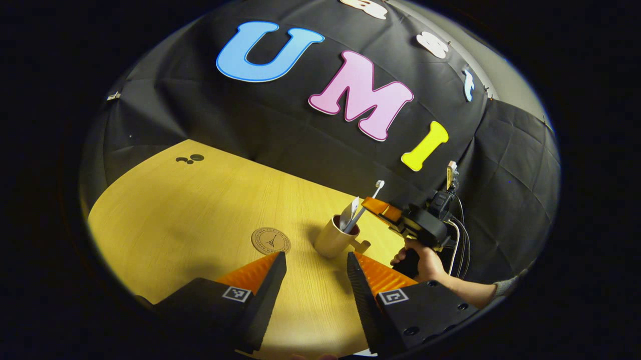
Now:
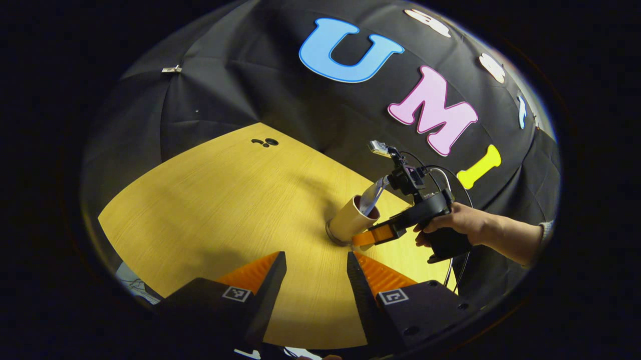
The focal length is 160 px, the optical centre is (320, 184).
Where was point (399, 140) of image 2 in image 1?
[327, 132]
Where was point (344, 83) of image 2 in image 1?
[260, 83]
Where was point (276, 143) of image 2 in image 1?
[202, 158]
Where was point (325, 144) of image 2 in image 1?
[253, 150]
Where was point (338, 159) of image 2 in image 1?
[269, 163]
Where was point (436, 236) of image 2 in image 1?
moved
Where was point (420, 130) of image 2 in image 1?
[349, 117]
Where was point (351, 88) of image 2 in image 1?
[268, 87]
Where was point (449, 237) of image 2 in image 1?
moved
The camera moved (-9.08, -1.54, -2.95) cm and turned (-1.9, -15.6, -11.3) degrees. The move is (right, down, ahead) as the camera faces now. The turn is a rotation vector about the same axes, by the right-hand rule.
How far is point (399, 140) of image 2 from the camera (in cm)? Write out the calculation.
In image 1: (327, 132)
Lens distortion: too large to triangulate
Depth ≈ 56.8 cm
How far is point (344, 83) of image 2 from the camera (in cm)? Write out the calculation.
In image 1: (260, 83)
Lens distortion: too large to triangulate
Depth ≈ 46.6 cm
